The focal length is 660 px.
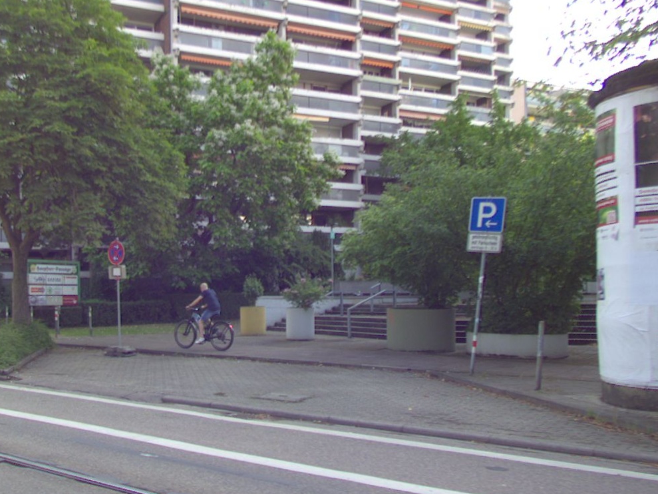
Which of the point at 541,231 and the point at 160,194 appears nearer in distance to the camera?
the point at 541,231

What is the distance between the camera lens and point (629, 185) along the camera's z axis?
14.3m

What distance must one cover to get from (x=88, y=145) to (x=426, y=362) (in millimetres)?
8599

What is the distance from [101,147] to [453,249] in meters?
8.91

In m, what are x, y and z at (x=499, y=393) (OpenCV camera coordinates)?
(2.57, 2.22, 10.87)

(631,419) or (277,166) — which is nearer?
(631,419)

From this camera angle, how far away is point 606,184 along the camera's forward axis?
14.0 meters

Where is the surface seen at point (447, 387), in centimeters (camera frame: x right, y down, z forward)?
(192, 229, 1156)

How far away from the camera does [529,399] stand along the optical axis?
10295 millimetres

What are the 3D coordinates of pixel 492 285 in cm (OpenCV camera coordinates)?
(356, 87, 1589)

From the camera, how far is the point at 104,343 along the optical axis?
20.6m

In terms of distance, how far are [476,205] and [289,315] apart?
28.5 ft

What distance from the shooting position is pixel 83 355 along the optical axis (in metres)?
17.1

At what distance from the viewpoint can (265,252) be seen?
104 ft

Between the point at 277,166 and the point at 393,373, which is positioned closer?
the point at 393,373

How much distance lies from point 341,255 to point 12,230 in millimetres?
17567

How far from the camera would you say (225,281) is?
94.4ft

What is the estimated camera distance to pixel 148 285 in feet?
105

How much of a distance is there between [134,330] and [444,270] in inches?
618

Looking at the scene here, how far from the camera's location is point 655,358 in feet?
49.7

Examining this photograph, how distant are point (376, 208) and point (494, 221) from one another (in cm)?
2996

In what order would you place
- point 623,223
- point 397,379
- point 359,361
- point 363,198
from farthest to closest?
point 363,198, point 359,361, point 623,223, point 397,379

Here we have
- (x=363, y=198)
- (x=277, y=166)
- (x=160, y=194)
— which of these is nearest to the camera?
(x=160, y=194)
